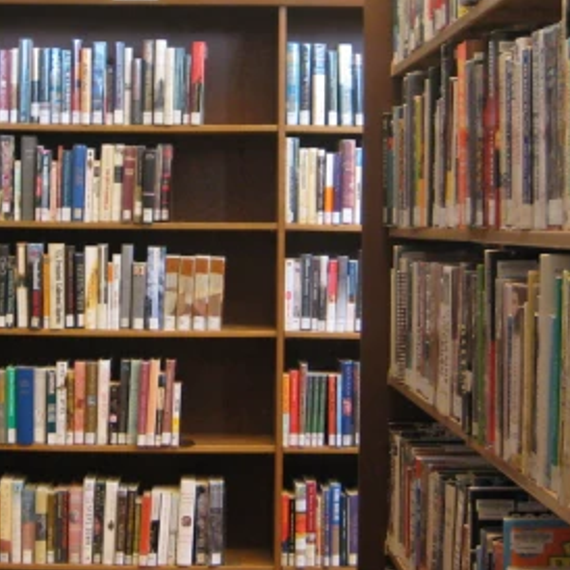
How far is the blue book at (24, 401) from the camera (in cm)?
423.0
